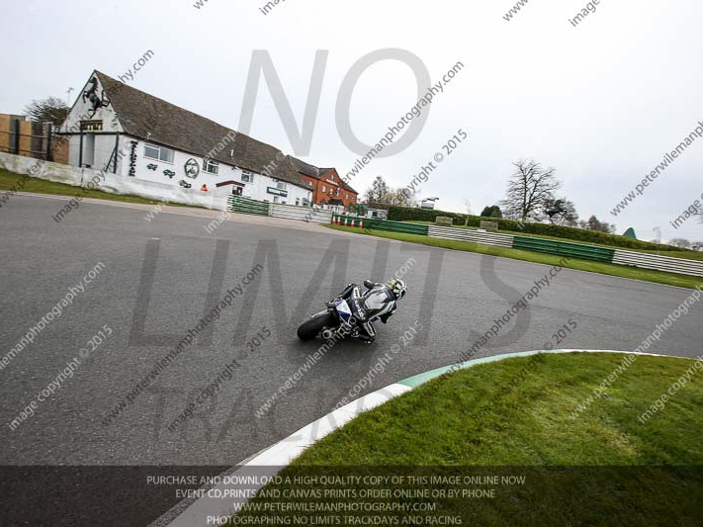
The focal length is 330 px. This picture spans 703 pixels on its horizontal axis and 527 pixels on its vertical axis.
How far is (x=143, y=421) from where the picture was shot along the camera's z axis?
2.63m

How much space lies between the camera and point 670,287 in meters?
15.3

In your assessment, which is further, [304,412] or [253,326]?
[253,326]

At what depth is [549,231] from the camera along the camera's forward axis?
1640 inches

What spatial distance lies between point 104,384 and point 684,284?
23.2 metres

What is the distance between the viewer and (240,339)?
4.35 metres

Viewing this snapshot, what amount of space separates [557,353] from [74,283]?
7544mm

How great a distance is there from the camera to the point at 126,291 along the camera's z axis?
17.0ft

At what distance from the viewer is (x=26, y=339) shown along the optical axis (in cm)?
344

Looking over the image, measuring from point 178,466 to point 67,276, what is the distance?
4781 millimetres

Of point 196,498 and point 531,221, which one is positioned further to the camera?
point 531,221

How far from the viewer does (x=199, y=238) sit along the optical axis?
1055 centimetres

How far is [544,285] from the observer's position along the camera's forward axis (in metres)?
11.0

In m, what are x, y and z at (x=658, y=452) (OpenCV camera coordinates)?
(2.56, 1.58, 2.91)

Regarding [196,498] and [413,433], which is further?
[413,433]

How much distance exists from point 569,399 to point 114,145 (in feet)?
105

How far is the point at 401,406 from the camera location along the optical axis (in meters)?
3.22

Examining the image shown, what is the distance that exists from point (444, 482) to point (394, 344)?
8.73 ft

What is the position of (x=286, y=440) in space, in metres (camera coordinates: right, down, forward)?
(-0.53, 1.41, 2.62)

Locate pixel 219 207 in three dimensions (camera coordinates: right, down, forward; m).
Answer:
(-10.87, -4.63, 26.82)

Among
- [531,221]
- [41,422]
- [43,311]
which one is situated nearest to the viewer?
[41,422]

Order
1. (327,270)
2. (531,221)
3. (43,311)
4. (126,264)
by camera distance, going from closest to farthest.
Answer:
1. (43,311)
2. (126,264)
3. (327,270)
4. (531,221)

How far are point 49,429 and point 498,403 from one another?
3.89m
